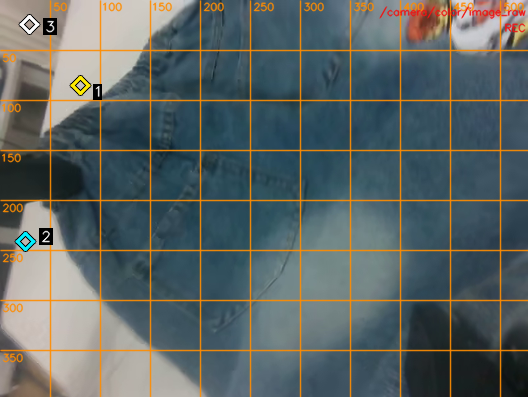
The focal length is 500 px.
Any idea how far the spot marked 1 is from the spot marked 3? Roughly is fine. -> 9 inches.
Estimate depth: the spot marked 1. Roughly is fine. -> 32 inches.
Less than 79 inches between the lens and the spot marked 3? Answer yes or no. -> Yes.
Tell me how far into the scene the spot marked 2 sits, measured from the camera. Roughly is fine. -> 32 inches.
